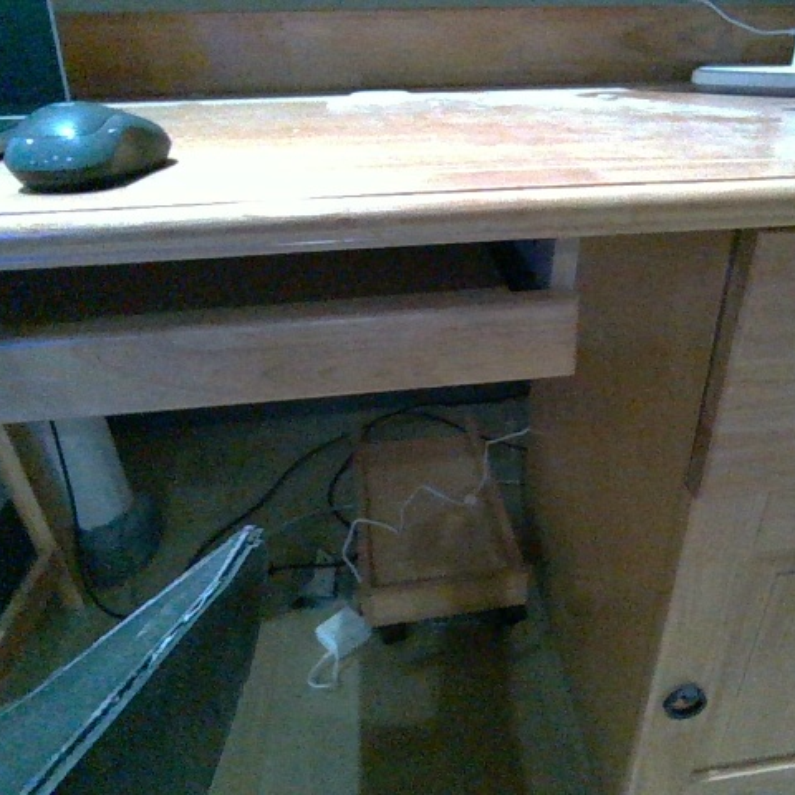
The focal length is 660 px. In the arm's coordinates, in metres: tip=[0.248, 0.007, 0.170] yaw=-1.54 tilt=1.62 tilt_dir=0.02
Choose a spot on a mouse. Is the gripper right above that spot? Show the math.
Mouse: pixel (85, 143)
Spot straight below the gripper: (529, 600)
Gap right in the image ≈ -0.200 m
Gap up in the image ≈ 0.268 m
Image right, in the arm's axes = (cos(yaw), sin(yaw)) = (cos(-1.54), sin(-1.54)) = (0.031, -1.000)
Image up, in the arm's axes = (-sin(yaw), cos(yaw)) = (1.000, 0.031)
Move = gap right * image right + gap up * image up = -0.200 * (0.031, -1.000) + 0.268 * (1.000, 0.031) = (0.262, 0.208) m
Target = tip + move = (0.248, 0.007) + (0.262, 0.208) = (0.510, 0.215) m
Distance to move = sqrt(0.262^2 + 0.208^2) = 0.335 m
Lined up (within 0.02 m)? 0.335 >= 0.02, so no
